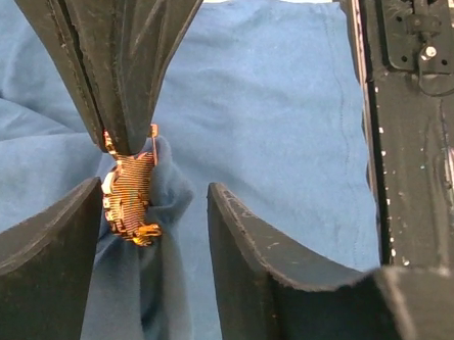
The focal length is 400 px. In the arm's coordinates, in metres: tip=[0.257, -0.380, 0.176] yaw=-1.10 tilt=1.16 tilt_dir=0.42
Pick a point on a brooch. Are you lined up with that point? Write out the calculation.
Brooch: at (126, 186)
Where the gripper would land, going straight down: (153, 190)
Error right in the picture ≈ -0.011 m
Error up in the picture ≈ -0.001 m
Picture right, in the arm's axes = (cos(yaw), sin(yaw)) = (cos(-1.10), sin(-1.10)) = (0.454, -0.891)
Picture up, in the arm's axes = (-sin(yaw), cos(yaw)) = (0.891, 0.454)
Move = error right · picture right + error up · picture up = -0.011 · (0.454, -0.891) + (-0.001) · (0.891, 0.454) = (-0.006, 0.009) m
Goal = tip + move = (0.257, -0.380) + (-0.006, 0.009) = (0.251, -0.371) m
Distance to move = √((-0.006)² + 0.009²) = 0.011 m
Lined up (within 0.02 m)? 0.011 < 0.02, so yes
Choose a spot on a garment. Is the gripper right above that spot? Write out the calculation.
Garment: at (258, 114)
Where the gripper would land, going straight down: (153, 190)
Error right in the picture ≈ 0.094 m
Error up in the picture ≈ 0.089 m
Picture right, in the arm's axes = (cos(yaw), sin(yaw)) = (cos(-1.10), sin(-1.10)) = (0.454, -0.891)
Picture up, in the arm's axes = (-sin(yaw), cos(yaw)) = (0.891, 0.454)
Move = error right · picture right + error up · picture up = 0.094 · (0.454, -0.891) + 0.089 · (0.891, 0.454) = (0.122, -0.043) m
Goal = tip + move = (0.257, -0.380) + (0.122, -0.043) = (0.379, -0.423) m
Distance to move = √(0.122² + (-0.043)²) = 0.129 m
Lined up (within 0.02 m)? 0.129 ≥ 0.02, so no
